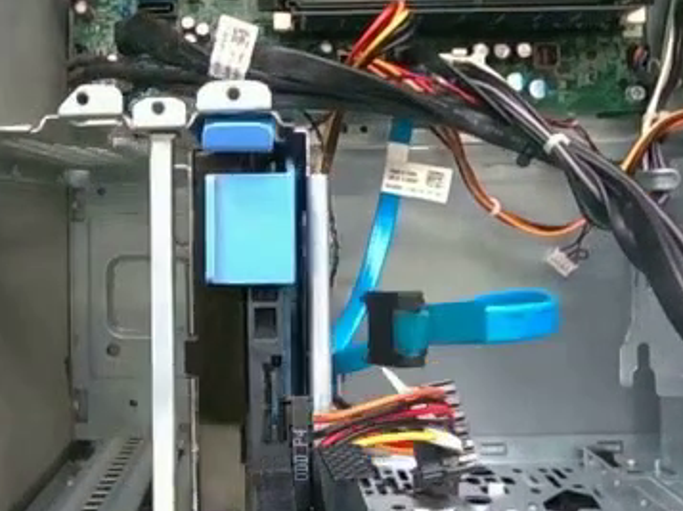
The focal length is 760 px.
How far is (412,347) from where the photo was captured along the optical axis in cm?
23.4

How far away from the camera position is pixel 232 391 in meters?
0.187

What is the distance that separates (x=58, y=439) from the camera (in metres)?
0.296

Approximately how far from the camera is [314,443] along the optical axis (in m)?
0.172

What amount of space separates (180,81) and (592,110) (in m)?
0.180

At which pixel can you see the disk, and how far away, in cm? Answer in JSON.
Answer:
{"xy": [245, 222], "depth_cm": 18.0}

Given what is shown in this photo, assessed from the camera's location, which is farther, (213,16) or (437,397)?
(213,16)

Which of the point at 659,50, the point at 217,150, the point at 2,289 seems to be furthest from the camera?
the point at 659,50

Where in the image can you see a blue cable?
(462, 320)

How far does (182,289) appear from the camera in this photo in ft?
0.619

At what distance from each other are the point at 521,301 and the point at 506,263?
0.139 metres

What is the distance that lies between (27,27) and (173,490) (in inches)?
6.68

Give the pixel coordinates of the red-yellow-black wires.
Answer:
[398,416]

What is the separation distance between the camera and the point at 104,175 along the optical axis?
0.324 meters

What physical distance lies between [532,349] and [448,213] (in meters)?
0.071

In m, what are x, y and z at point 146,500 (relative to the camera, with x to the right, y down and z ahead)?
(-0.064, 0.080, 0.251)

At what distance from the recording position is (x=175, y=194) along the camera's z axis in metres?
0.183

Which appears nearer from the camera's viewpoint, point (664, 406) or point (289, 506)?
point (289, 506)

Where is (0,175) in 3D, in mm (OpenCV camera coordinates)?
(-113, -26, 240)

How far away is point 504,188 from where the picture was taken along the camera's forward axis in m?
0.343
